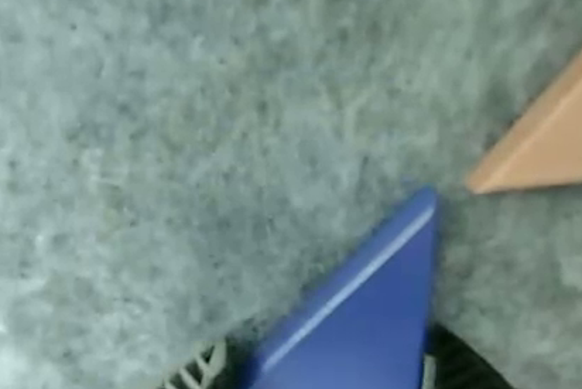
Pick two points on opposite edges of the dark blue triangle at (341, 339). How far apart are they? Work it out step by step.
Real size ≈ 2.8 cm
Edges: (267, 333), (427, 348)
Size in the image = sqrt((427 - 267)^2 + (348 - 333)^2) = 161 px
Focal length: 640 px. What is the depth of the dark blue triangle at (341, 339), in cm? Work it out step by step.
Distance = focal length * real size / size in the image = 640 * 2.8 / 161 = 11.1 cm
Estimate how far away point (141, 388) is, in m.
0.104
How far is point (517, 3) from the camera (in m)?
0.089
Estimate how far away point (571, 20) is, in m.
0.090
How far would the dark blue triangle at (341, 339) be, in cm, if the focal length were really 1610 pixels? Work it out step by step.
Distance = focal length * real size / size in the image = 1610 * 2.8 / 161 = 28.0 cm
